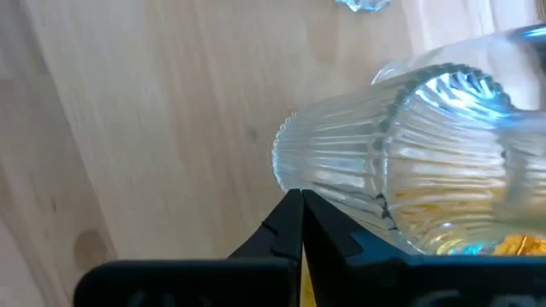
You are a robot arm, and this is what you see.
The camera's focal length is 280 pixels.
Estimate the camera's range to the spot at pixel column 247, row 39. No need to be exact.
about 6 in
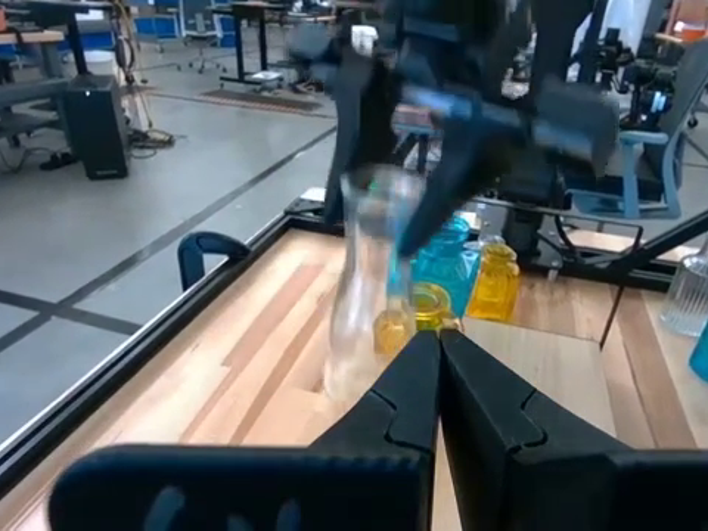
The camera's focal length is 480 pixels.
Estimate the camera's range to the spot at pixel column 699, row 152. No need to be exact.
about 163 in
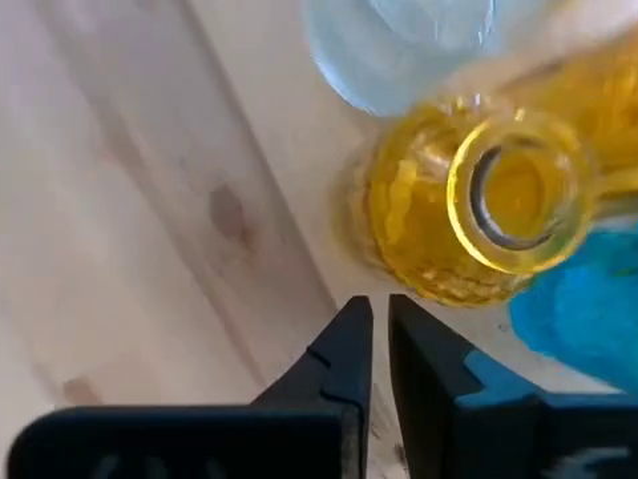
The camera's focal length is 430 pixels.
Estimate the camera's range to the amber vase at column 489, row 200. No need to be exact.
about 4 in
